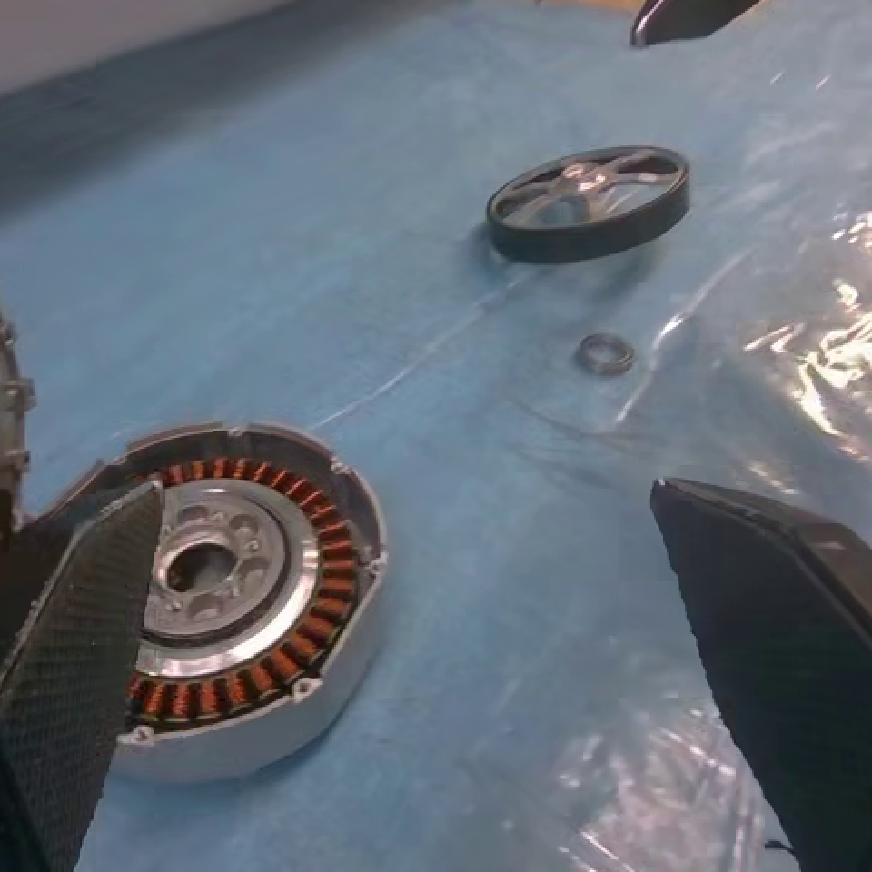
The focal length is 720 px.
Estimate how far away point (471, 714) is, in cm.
18.0
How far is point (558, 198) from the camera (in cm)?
31.9
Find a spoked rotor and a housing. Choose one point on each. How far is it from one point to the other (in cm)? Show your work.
Spoked rotor: at (587, 200), depth ≈ 31.0 cm
Housing: at (229, 611), depth ≈ 16.9 cm
Offset in the image plane ≈ 19.8 cm
Depth offset = 31.0 − 16.9 = 14.1 cm
Total distance = √(offset in the image plane² + depth offset²) = √(19.8² + 14.1²) = 24.3 cm
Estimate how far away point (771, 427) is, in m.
0.24
